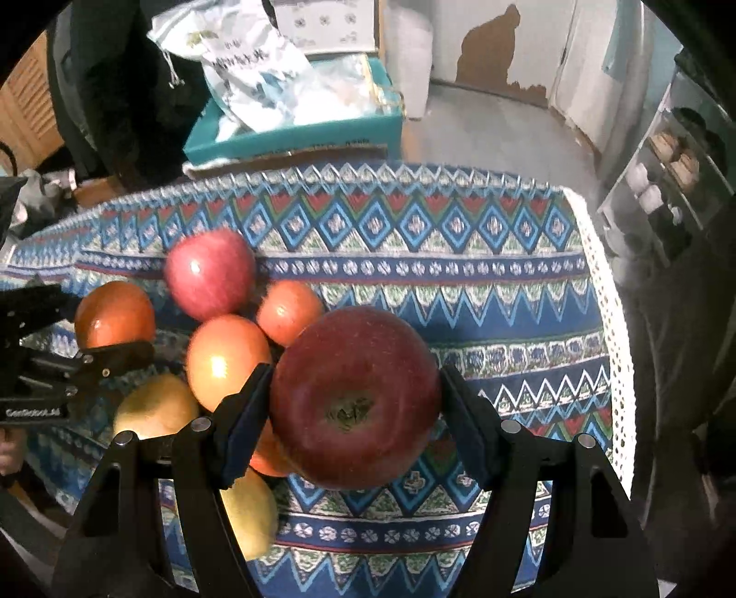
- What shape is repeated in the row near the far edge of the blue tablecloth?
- Diamonds.
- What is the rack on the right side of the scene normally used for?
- It is normally used for storing shoes.
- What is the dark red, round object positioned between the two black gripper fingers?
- An apple.
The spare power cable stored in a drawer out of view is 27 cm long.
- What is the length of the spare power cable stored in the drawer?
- The spare power cable is 27 cm long.
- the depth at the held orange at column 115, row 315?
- Around 12.1 centimetres.
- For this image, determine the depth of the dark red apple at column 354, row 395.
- I'd say 8.0 centimetres.
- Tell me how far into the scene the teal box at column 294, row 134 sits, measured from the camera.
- I'd say 35.6 centimetres.
